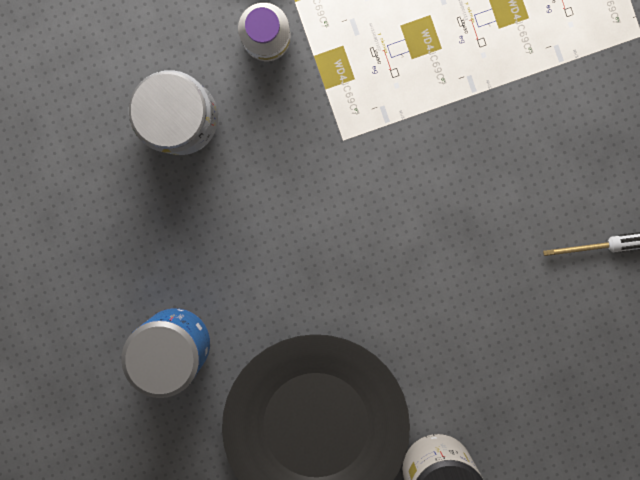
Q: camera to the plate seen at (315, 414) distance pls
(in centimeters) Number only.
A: 119.2
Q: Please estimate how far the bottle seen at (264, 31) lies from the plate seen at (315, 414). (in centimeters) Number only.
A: 36.3
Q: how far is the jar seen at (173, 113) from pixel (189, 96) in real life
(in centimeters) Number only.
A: 2.0
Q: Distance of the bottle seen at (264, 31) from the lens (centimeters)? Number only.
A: 109.0
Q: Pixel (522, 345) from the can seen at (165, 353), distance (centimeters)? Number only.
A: 34.6
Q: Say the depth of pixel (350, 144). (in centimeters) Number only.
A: 118.5
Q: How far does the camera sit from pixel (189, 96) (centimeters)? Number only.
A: 107.6
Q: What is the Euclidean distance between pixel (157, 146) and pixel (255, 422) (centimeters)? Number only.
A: 28.6
